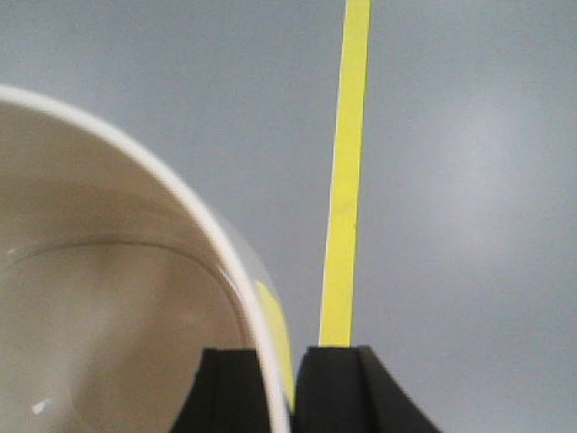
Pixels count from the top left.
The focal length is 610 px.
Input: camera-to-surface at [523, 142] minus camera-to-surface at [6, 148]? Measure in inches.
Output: 43.7
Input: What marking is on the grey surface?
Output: A straight yellow stripe
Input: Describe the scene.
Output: A pale, round-rimmed container, seen close up, fills the lower left of the view. Behind it is a plain grey surface with a yellow stripe running down it. Dark gripper-like parts show at the bottom edge.
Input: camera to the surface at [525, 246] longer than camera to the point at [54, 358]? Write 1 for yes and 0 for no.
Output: 1
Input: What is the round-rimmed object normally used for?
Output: It looks like an open container such as a cup or bowl, normally used for holding things.
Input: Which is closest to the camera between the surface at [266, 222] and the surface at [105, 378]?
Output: surface at [105, 378]
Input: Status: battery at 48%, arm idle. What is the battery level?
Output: 48%
